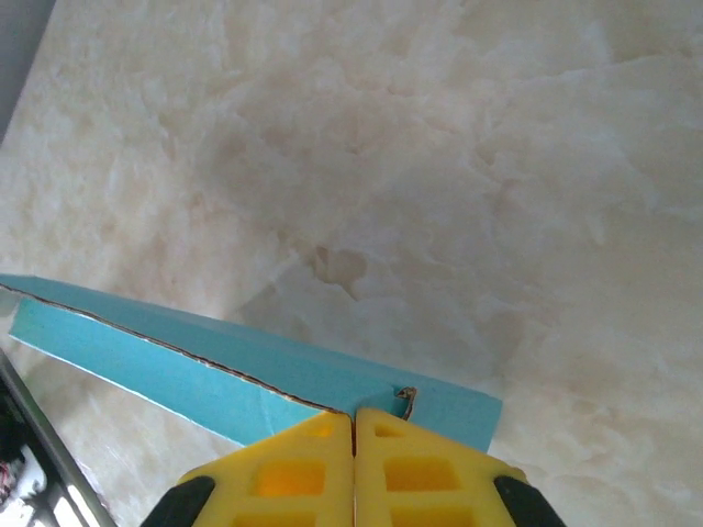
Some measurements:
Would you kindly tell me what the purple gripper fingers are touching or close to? The fingers are yellow, not purple; they're at the blue cardboard.
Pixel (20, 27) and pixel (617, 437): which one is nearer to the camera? pixel (617, 437)
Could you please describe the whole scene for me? Two yellow gripper fingers with dark parts at their sides meet at the bottom of the view, right by a folded piece of light blue cardboard. Beneath it is a cream and beige surface with a marbled pattern. A dark-edged object with something shiny inside is partly visible in the lower left corner.
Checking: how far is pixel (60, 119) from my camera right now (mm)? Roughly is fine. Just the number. 470
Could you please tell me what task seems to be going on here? Gripping or handling a piece of cardboard
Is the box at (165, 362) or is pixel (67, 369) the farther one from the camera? pixel (67, 369)
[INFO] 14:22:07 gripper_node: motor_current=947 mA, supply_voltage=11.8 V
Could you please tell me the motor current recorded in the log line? 947 mA
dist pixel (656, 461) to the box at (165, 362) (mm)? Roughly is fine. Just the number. 206
